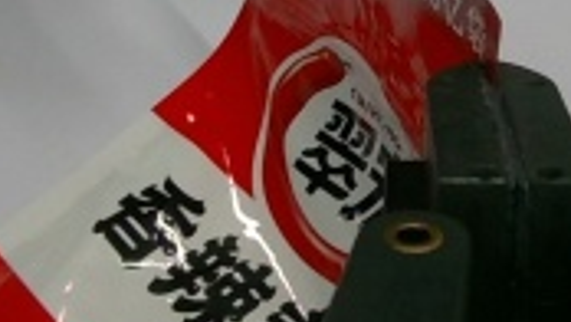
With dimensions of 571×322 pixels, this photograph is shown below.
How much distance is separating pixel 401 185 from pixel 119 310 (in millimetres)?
128

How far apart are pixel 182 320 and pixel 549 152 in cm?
13.9

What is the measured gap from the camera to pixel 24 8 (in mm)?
290

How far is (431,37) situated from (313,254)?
0.279 feet

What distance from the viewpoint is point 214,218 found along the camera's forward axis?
0.222 meters

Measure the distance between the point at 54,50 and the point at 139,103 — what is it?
0.042m

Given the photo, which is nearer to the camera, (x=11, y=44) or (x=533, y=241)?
(x=533, y=241)

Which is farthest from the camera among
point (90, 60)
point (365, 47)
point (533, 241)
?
point (90, 60)

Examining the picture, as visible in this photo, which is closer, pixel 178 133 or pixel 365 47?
pixel 365 47

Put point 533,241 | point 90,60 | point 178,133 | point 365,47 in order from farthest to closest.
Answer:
point 90,60 > point 178,133 > point 365,47 > point 533,241

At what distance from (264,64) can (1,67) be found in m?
0.100

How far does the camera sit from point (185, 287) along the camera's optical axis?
0.208 meters

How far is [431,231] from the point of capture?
0.073m

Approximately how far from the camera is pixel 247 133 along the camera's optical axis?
233mm

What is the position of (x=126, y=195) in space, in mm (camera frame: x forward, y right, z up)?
(233, -47, -10)

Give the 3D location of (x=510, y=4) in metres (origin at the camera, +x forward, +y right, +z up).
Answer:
(0.286, 0.095, 0.065)

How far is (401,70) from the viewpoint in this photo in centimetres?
16.6

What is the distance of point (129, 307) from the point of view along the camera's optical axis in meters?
0.203

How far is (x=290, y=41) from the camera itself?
8.47 inches

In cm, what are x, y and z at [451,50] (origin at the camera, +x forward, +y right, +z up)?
(13.8, 3.3, 2.2)

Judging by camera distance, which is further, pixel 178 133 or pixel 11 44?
pixel 11 44

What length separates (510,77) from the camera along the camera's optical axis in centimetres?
11.3

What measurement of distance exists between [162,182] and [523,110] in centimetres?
15.7
